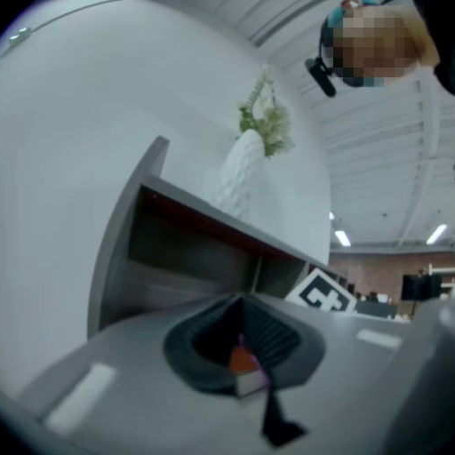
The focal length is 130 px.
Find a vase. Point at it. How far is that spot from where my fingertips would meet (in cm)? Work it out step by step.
Where the fingertips would meet: pixel (247, 288), depth ≈ 11.0 cm
Vase: pixel (240, 172), depth ≈ 18.4 cm
Forward = object depth − fingertip depth = 18.4 − 11.0 = 7.4 cm
Right of the fingertips ≈ -0.5 cm
Down from the fingertips ≈ -13.2 cm
Total distance = √(forward² + right² + down²) = √(7.4² + (-0.5)² + (-13.2)²) = 15.1 cm
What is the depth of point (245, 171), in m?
0.185
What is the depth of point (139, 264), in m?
0.191
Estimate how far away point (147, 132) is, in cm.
20.3
